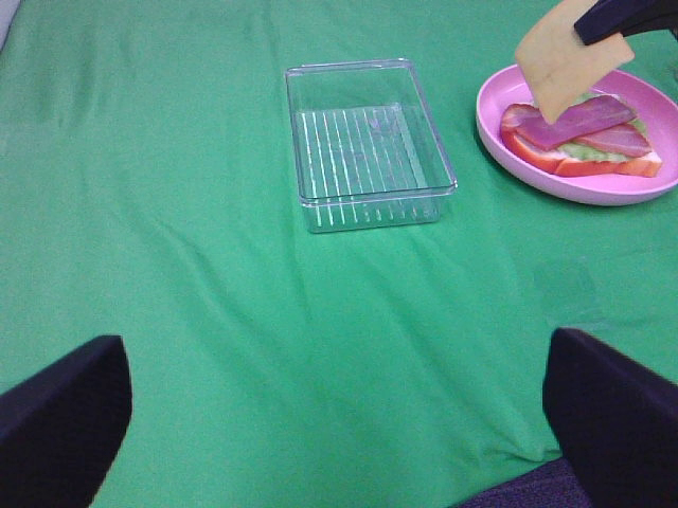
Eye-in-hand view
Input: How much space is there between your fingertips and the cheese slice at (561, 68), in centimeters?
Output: 36.4 cm
